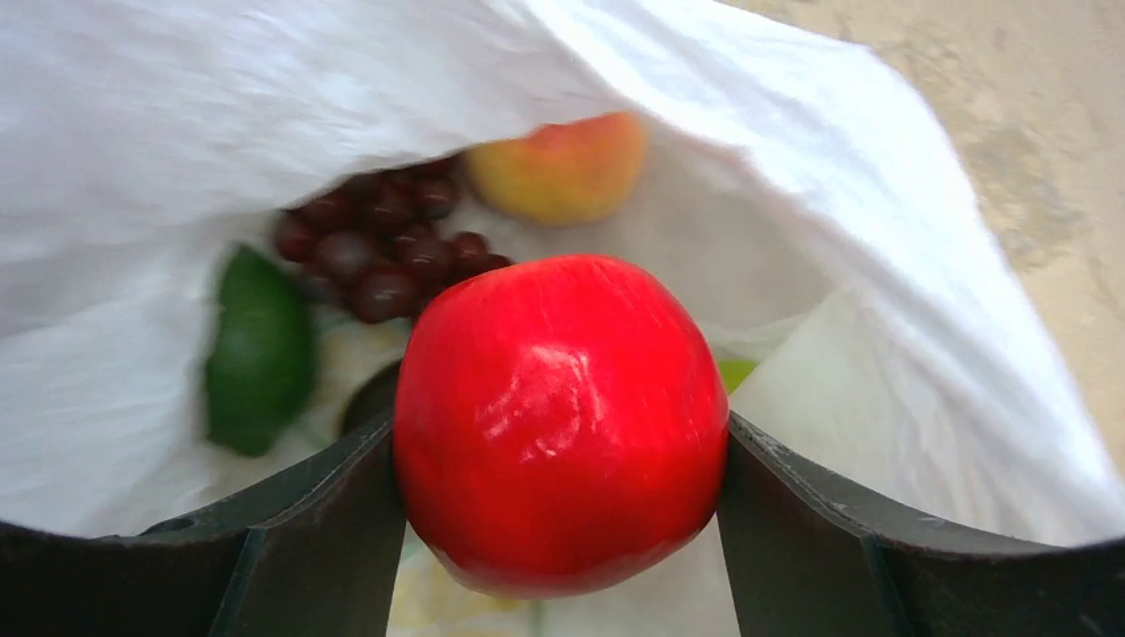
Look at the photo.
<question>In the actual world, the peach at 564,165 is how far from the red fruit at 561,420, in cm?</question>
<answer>15.7 centimeters.</answer>
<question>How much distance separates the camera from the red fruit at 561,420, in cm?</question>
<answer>9.8 centimeters.</answer>
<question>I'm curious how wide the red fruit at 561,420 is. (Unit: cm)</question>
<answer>6.6 centimeters.</answer>
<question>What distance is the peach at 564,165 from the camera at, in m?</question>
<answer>0.233 meters.</answer>
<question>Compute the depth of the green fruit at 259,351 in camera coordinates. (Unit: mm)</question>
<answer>222 millimeters.</answer>
